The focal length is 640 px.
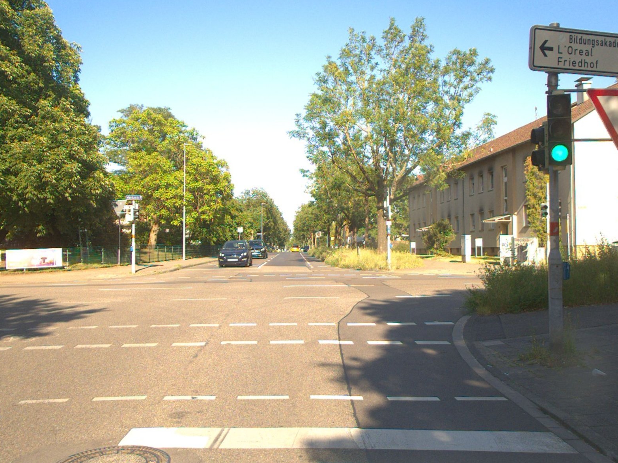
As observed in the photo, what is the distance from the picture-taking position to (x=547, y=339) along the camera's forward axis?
8.17m

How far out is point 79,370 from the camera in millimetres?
7533

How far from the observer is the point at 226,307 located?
45.9ft

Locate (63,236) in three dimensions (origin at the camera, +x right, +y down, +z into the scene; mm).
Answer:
(-13759, 256, 35762)

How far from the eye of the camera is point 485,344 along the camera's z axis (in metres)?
9.09

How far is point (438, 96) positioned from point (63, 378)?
94.0ft

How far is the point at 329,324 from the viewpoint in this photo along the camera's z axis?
1118cm

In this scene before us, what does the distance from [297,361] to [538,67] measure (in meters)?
4.50

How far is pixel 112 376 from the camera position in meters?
7.15

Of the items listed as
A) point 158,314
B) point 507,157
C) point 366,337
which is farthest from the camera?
point 507,157

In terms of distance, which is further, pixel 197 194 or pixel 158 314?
pixel 197 194

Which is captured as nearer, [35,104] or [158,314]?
[158,314]

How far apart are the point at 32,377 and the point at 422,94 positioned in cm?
2825

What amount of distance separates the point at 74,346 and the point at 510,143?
39.1 metres

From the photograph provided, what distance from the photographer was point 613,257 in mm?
13366

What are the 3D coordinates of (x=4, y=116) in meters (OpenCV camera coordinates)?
(-13.44, -4.84, 28.18)

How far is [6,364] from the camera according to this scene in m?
8.04

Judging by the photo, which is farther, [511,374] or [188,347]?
[188,347]

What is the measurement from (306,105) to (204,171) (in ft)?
51.7

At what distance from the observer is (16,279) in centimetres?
2683

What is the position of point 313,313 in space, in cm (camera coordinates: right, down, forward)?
(8, 155, 1268)

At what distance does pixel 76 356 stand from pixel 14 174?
22337 millimetres

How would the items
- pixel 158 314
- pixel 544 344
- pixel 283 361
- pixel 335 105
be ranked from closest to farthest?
pixel 283 361 → pixel 544 344 → pixel 158 314 → pixel 335 105
